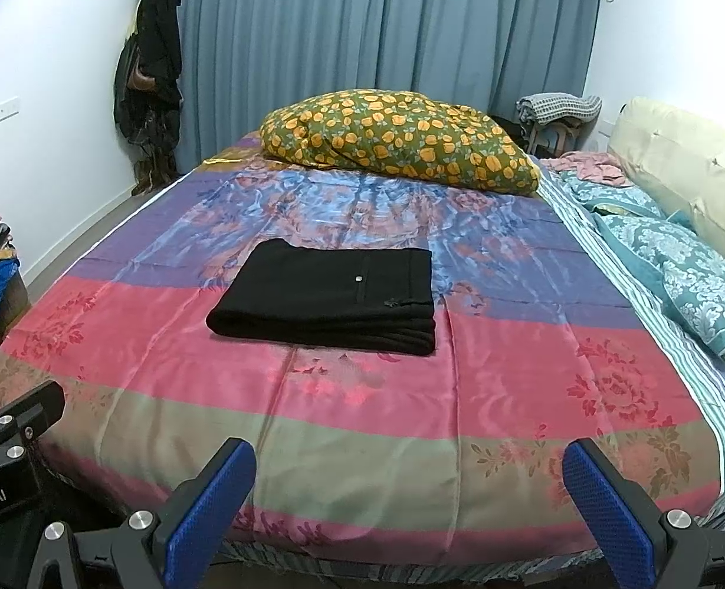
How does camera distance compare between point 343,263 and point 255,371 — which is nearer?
point 255,371

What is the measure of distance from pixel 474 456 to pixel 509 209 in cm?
87.3

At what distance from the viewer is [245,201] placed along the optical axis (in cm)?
94.1

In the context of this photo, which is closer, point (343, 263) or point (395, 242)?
point (343, 263)

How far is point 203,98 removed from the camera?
234.0 centimetres

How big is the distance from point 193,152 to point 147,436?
2852mm

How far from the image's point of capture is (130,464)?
0.32 m

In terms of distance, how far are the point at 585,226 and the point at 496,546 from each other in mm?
1010

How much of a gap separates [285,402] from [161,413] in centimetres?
15.7

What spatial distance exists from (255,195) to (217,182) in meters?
0.22

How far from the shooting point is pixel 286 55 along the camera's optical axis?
214.8cm

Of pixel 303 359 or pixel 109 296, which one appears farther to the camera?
pixel 109 296

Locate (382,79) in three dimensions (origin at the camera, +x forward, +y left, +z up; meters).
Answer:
(2.237, -0.094, 1.523)

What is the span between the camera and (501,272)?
0.72 metres

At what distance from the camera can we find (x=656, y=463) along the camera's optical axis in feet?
1.05

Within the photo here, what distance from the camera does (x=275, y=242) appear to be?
67.9 cm

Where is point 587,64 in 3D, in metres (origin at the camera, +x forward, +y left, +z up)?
(1.922, -1.573, 1.799)

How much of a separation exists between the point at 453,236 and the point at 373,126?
20.48 inches

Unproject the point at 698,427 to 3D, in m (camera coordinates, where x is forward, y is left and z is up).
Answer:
(0.351, -0.517, -0.191)

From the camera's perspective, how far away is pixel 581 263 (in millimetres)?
787

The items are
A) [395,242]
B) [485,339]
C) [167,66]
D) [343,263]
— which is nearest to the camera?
[485,339]

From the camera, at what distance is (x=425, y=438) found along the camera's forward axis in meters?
0.37

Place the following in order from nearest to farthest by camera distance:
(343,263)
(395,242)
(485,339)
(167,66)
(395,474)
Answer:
1. (395,474)
2. (485,339)
3. (343,263)
4. (395,242)
5. (167,66)
